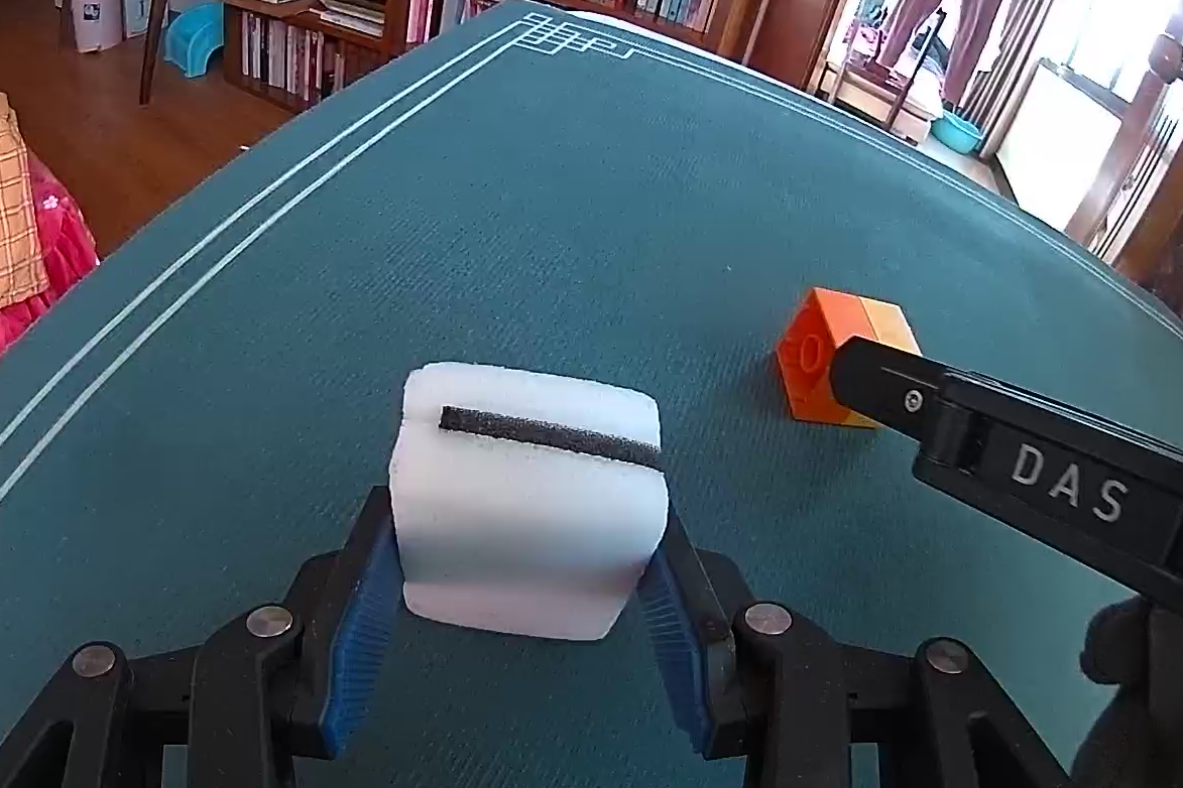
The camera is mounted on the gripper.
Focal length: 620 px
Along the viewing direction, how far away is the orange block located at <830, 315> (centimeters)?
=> 17.9 cm
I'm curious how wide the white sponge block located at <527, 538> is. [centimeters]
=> 4.4 cm
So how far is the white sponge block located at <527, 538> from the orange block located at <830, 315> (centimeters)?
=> 13.3 cm
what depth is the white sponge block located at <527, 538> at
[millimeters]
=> 96 mm
